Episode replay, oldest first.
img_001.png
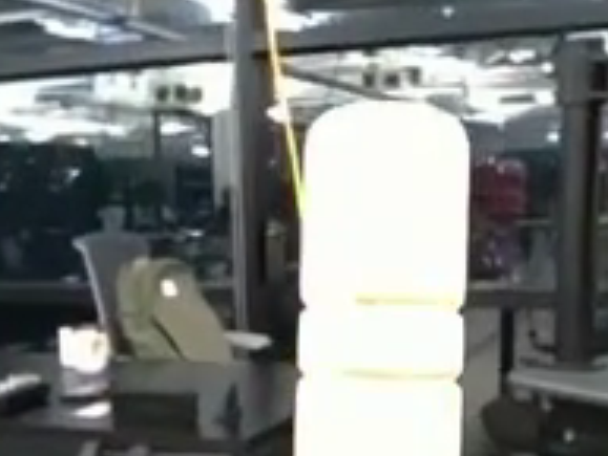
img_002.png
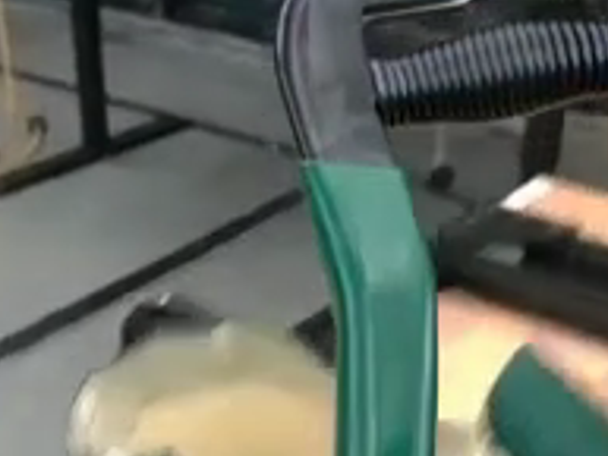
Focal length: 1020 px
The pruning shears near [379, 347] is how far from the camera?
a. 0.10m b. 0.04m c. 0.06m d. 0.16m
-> a.
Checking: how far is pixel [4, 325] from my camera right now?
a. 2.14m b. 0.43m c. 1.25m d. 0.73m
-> a.
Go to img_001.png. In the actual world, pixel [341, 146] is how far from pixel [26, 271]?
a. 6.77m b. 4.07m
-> b.
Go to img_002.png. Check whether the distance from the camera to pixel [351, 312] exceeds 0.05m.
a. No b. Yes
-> b.
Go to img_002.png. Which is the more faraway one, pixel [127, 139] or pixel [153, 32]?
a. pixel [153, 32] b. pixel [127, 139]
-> a.
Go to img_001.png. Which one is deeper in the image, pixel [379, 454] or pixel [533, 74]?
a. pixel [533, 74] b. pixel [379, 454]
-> a.
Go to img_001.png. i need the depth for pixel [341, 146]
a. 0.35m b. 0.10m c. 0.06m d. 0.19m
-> b.
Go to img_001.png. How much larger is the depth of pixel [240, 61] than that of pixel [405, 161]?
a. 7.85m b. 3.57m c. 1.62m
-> b.
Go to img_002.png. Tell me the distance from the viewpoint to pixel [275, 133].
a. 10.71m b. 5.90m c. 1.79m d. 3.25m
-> d.
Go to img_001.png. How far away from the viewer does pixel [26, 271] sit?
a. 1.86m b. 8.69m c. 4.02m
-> c.
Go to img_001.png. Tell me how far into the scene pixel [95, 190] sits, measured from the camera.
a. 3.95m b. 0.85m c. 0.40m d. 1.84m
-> a.
